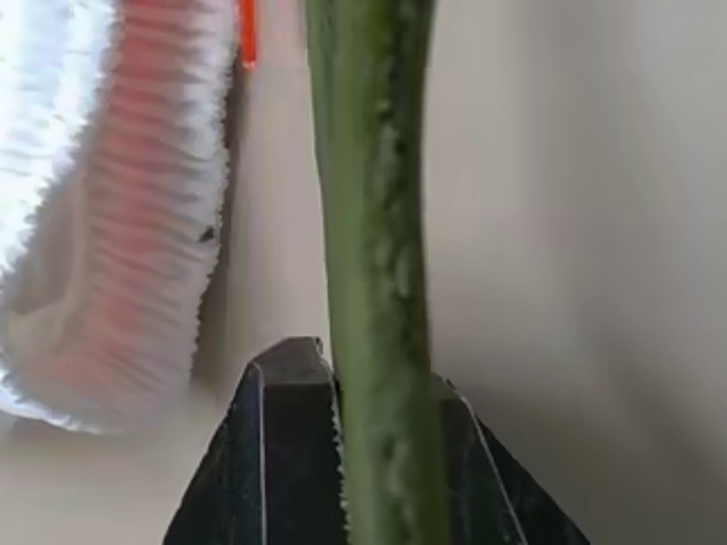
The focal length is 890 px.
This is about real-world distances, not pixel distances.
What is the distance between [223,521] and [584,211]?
0.164 feet

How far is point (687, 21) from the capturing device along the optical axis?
0.086 m

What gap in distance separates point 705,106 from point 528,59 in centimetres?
1.9

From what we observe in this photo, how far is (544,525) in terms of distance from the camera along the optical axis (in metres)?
0.069

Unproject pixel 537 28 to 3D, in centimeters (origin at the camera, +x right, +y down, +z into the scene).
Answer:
(1.8, -2.5, 9.4)

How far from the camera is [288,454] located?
0.070 m

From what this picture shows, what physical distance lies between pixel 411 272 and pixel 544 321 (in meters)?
0.037

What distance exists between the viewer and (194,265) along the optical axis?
0.133 meters

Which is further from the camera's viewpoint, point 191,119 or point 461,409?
point 191,119

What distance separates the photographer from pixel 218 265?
0.128 metres

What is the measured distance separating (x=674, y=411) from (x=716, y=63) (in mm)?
33

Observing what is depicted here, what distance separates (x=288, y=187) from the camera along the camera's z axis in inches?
4.61

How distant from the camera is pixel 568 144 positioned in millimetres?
94

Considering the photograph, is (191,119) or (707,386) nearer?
(707,386)

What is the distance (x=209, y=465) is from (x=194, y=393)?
62mm

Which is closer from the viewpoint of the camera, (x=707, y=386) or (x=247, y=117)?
(x=707, y=386)

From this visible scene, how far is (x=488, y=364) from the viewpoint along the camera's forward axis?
0.335 ft

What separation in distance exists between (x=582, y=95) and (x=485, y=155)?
0.012 meters

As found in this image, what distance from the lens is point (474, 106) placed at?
100 millimetres

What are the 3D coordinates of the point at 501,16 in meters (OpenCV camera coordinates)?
(0.014, -0.027, 0.097)

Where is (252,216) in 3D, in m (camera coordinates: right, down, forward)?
(-0.016, -0.008, 0.123)
